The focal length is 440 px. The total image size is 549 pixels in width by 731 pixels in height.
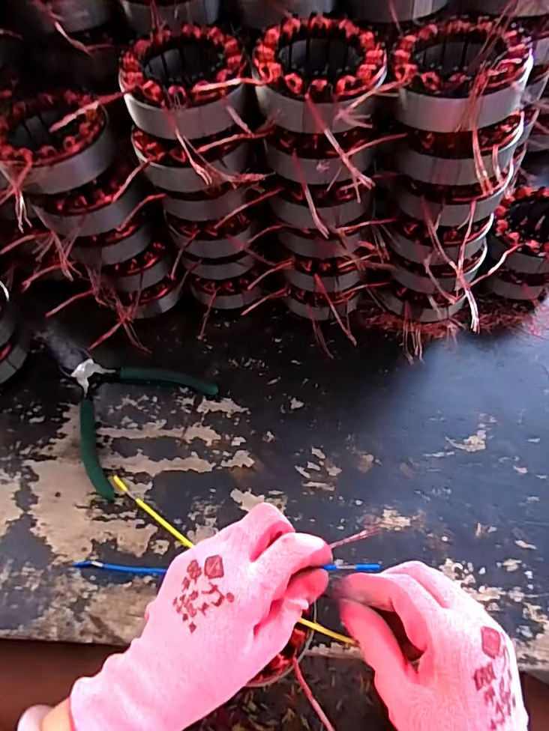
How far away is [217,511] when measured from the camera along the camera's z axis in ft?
1.188

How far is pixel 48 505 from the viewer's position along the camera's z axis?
37.0 centimetres

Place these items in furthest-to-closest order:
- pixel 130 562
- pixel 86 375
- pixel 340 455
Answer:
pixel 86 375 → pixel 340 455 → pixel 130 562

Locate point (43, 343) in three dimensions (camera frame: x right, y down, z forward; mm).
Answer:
(-238, -23, 455)

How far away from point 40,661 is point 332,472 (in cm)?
31.4

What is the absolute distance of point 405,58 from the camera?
0.284 metres

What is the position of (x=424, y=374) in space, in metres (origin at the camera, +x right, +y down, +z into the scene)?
(0.144, 0.008, 0.424)

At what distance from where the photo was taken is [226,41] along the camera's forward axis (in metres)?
0.302

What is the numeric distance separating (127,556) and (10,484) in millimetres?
126

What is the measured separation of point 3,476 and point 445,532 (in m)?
0.373

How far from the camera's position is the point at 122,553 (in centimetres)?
34.7

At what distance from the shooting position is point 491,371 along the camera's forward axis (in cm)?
42.0

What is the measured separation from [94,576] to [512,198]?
1.631ft

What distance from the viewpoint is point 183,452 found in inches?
15.40

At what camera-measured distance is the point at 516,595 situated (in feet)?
1.067

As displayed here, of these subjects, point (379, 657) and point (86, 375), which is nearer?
point (379, 657)

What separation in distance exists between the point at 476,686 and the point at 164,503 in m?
0.247

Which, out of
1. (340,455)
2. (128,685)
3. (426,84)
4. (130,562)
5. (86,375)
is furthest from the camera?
(86,375)

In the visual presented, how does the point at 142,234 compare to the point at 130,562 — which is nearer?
the point at 130,562

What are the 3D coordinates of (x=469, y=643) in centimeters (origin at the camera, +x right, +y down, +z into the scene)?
(10.1, 14.4, 22.8)

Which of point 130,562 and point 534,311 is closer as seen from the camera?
point 130,562

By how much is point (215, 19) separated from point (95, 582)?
46.6 cm

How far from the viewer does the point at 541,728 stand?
0.398 metres
